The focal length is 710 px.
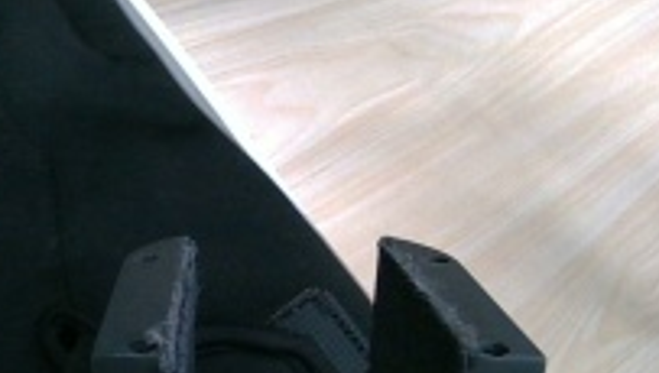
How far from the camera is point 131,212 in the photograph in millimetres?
148

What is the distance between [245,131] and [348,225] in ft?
0.20

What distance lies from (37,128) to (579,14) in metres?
0.44

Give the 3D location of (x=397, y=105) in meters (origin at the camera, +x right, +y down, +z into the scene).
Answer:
(0.033, -0.041, 0.376)

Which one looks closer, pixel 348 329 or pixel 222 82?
pixel 348 329

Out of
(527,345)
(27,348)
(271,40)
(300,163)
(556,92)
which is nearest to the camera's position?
(527,345)

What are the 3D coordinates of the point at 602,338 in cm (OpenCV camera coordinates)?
(13.0, 7.4, 35.6)

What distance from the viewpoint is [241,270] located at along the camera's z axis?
14.8 centimetres

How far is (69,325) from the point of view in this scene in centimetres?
13.4

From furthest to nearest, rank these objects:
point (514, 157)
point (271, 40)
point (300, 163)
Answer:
point (514, 157) > point (271, 40) > point (300, 163)

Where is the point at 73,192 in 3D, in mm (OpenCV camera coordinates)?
(-55, 1, 146)

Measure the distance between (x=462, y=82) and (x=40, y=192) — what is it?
0.31 metres

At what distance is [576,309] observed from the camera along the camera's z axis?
357 millimetres

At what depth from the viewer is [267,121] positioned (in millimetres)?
327

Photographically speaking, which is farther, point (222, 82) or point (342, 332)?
point (222, 82)

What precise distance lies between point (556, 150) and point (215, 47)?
20.3cm

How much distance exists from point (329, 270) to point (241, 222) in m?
0.02

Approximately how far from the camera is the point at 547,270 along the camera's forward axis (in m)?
0.36

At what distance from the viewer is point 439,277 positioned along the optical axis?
0.307ft

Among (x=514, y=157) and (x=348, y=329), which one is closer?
(x=348, y=329)

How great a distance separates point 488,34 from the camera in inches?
17.84

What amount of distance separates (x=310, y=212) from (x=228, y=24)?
0.11 meters

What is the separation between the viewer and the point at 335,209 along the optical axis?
0.32 m
